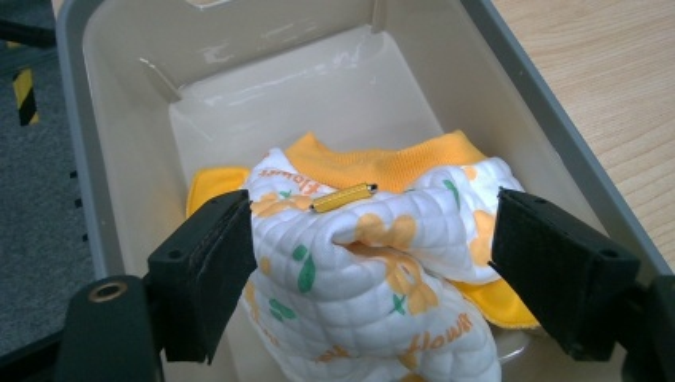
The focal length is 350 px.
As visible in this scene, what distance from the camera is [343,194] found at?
11.6 centimetres

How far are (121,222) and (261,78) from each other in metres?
0.146

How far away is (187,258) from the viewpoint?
65mm

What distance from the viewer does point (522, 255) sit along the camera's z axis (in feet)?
0.279

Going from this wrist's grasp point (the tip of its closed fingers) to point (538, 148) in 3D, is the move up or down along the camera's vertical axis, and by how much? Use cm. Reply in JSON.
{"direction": "up", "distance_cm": 2.5}

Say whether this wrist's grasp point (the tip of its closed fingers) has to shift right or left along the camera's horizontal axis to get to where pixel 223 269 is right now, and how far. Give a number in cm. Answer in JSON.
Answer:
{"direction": "left", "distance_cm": 3.6}

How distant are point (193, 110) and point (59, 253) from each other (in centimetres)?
84.9

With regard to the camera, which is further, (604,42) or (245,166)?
(604,42)

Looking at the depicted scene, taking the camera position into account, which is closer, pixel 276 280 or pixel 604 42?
pixel 276 280

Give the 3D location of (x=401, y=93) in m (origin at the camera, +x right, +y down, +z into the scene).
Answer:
(0.047, -0.069, 0.244)

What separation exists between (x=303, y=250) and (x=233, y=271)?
0.092 feet

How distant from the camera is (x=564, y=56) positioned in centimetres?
25.2

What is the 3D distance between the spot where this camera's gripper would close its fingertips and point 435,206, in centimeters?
2.6

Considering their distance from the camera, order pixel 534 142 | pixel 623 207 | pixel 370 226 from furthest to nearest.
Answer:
pixel 534 142 > pixel 623 207 > pixel 370 226

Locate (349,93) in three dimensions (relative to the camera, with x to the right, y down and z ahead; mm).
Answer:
(10, -69, 245)

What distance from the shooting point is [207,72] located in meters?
0.246

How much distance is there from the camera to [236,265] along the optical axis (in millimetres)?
86

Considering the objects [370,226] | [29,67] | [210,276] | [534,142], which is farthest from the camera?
[29,67]

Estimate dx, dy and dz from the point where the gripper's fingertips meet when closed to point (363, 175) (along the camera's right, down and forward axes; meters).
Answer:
(0.003, -0.014, 0.057)

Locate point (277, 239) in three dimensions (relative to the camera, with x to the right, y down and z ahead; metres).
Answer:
(-0.020, 0.017, 0.121)

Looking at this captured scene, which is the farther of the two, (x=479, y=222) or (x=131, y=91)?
(x=131, y=91)

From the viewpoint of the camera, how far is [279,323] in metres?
0.134

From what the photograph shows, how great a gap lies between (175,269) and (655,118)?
0.309 m

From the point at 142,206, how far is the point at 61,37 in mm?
86

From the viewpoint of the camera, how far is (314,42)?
0.257 metres

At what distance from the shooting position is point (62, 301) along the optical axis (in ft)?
2.625

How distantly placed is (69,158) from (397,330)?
1084mm
